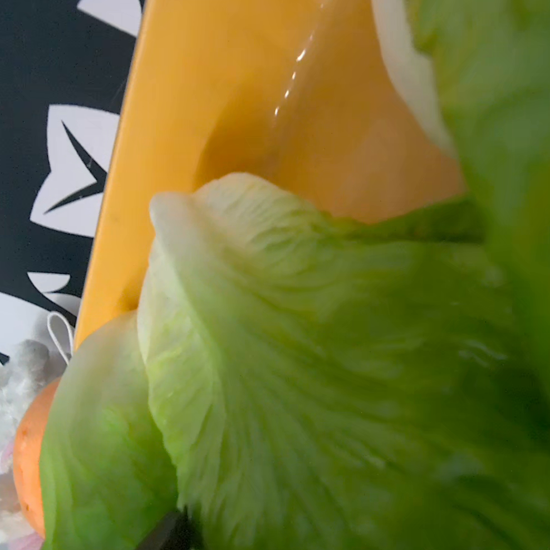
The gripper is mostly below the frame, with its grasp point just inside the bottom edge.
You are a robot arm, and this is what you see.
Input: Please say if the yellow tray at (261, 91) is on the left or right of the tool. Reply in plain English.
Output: Left, no doubt.
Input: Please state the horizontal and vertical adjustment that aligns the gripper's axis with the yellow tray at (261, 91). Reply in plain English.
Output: Shift 2.5 centimetres left and 9.6 centimetres up.
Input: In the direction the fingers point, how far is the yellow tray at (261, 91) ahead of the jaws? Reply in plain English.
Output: Looks like 13.0 centimetres.
